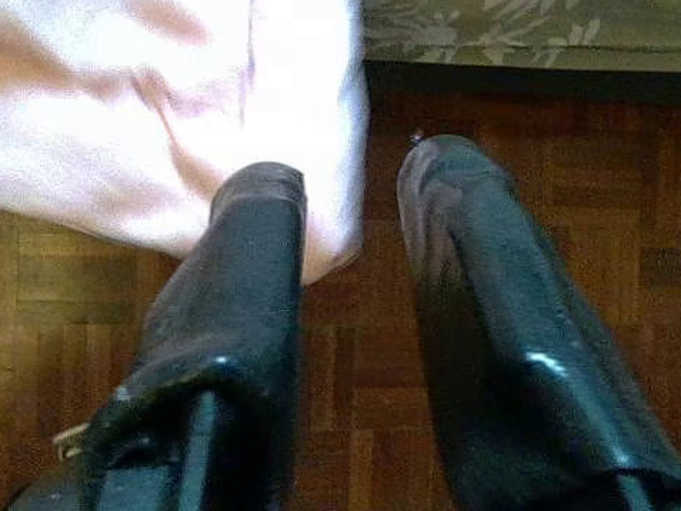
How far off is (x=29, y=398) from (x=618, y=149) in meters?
0.82

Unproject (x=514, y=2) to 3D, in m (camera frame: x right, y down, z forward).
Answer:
(0.138, -0.201, 0.443)

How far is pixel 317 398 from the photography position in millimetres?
715

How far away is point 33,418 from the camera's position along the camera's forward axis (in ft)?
2.13

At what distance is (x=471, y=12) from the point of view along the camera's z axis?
45.4 centimetres

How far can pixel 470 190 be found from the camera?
0.252ft

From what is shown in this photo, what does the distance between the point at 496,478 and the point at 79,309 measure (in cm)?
66.7

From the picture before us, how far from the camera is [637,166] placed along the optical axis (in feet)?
2.65

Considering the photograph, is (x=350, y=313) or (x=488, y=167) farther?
(x=350, y=313)

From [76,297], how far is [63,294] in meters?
0.01

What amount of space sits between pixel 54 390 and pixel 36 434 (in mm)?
52

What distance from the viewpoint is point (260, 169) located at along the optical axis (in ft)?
0.29

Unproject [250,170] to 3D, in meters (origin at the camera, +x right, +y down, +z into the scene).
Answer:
(-0.014, -0.013, 0.089)

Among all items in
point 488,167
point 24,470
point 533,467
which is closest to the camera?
point 533,467

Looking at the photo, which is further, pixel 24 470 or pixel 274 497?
pixel 24 470

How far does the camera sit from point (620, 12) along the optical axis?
18.16 inches

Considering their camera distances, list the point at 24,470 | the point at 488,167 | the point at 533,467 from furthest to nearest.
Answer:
the point at 24,470 > the point at 488,167 > the point at 533,467

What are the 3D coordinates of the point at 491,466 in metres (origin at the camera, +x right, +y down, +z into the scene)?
(0.017, 0.024, 0.067)

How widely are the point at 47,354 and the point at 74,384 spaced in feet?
0.15

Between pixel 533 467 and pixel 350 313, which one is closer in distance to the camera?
pixel 533 467

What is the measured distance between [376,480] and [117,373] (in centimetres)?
34.2

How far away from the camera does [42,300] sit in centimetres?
64.4

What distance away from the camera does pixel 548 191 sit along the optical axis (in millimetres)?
782
